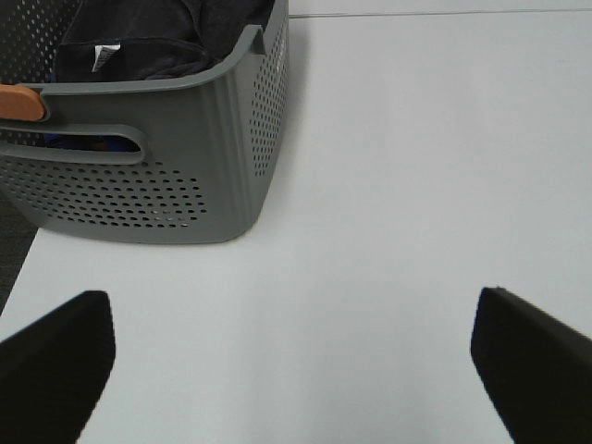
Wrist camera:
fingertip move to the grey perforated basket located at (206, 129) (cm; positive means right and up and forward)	-5.6, 0.8, 20.5
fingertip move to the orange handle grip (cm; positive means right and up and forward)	-16.1, 2.9, 18.0
